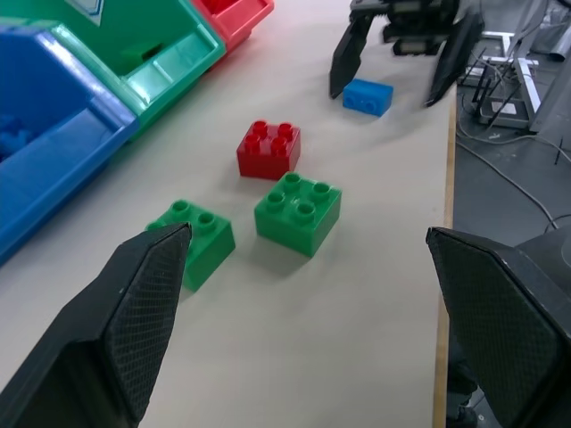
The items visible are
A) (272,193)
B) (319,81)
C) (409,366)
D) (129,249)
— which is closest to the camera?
(129,249)

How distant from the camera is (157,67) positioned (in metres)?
0.238

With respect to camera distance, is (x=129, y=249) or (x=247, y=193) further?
(x=247, y=193)

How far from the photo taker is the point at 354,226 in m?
0.185

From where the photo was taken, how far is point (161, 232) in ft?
0.289

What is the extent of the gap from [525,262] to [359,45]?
0.260 meters

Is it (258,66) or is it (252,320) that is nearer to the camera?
(252,320)

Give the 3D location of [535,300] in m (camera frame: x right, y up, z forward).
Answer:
(0.046, -0.016, 0.064)

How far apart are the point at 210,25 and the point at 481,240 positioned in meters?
0.280

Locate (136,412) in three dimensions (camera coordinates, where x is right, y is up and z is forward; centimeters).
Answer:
(-2.8, -3.7, 6.6)

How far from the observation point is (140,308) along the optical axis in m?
0.067

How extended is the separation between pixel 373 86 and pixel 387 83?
3.8 centimetres

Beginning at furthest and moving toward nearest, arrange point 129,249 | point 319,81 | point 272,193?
point 319,81 → point 272,193 → point 129,249

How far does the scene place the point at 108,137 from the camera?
0.198 meters

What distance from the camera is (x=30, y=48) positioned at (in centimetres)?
18.6

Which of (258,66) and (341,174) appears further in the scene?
(258,66)

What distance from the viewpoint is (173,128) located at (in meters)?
0.263

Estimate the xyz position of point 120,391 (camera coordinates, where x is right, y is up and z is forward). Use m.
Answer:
(-0.029, -0.031, 0.062)

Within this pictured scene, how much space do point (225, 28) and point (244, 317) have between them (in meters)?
0.253

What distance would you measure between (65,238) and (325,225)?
14.0cm

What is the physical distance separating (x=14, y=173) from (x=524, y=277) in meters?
0.204

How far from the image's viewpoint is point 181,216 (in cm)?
16.7

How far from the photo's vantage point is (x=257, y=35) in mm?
388
